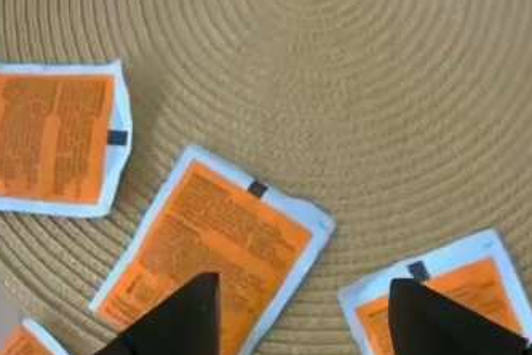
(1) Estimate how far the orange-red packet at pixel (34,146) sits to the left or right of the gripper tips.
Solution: left: 105 millimeters
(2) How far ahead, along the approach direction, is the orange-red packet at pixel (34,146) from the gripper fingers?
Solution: 111 millimeters
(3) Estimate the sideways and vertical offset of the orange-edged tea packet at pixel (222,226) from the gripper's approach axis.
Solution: left: 27 millimeters, then down: 21 millimeters
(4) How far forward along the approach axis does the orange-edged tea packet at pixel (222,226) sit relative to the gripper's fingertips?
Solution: 93 millimeters
